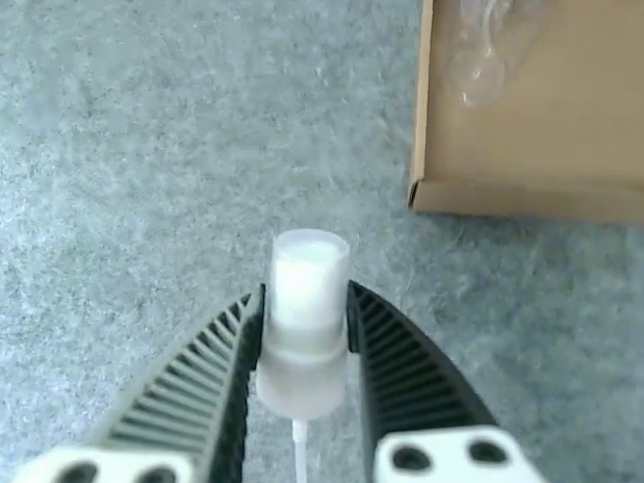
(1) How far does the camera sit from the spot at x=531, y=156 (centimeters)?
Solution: 27.3 cm
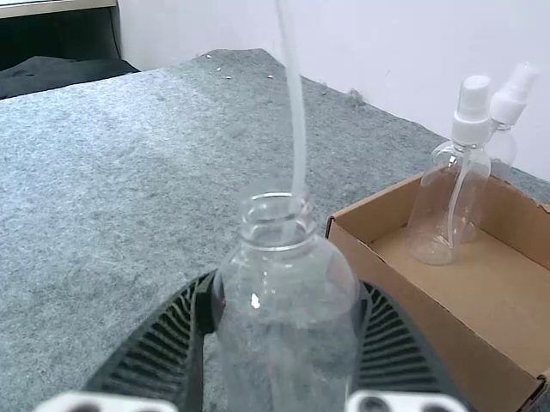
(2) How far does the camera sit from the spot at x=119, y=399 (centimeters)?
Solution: 7.5 cm
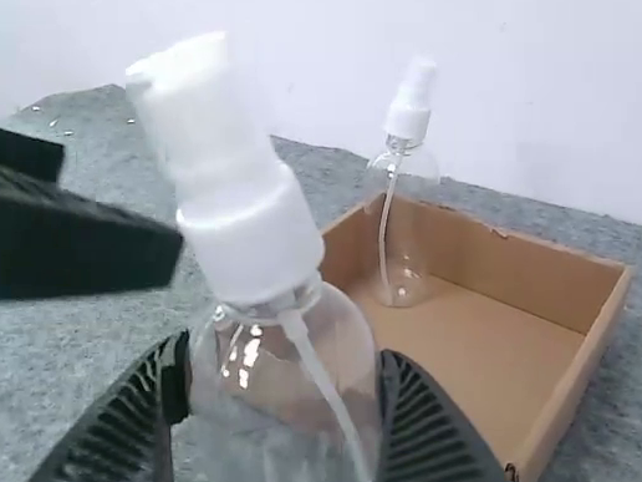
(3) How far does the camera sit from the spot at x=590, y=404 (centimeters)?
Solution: 29.1 cm
